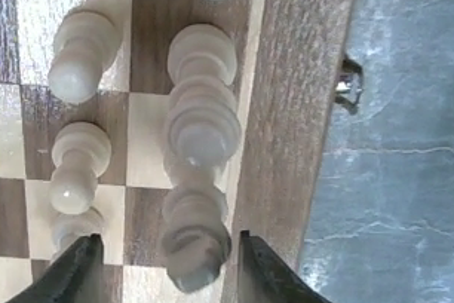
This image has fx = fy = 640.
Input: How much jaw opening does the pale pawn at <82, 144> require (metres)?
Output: About 0.013 metres
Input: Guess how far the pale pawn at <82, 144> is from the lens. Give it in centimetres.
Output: About 17.5 centimetres
